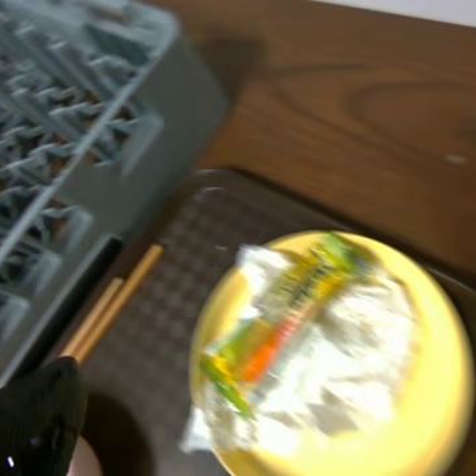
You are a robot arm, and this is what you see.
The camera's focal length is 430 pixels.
- Relative to my fingertips, how far to the side is the plate at <448, 396>? Spell it out.
- One hundred millimetres to the right
- Along the approach axis only, how far from the fingertips to the plate at <448, 396>? Spell it out.
- One hundred twenty-nine millimetres
- How far does the hand need to go straight ahead to be even with the wrapper at <284, 311>? Spell it out.
- One hundred seventy-seven millimetres
- Tell me whether the plate at <448, 396> is above or below the gripper axis in the wrist view, and how far. Spell it out.
- One hundred thirty millimetres down
